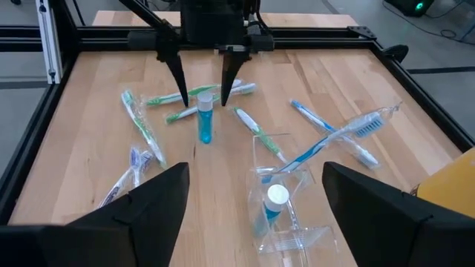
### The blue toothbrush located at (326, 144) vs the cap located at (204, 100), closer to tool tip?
the blue toothbrush

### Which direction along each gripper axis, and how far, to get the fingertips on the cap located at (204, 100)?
left by 55 mm, down by 21 mm, forward by 233 mm

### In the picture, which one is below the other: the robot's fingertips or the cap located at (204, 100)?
the robot's fingertips

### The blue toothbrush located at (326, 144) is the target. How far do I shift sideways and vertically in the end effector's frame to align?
right by 87 mm, down by 50 mm

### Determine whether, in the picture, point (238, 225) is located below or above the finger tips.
below

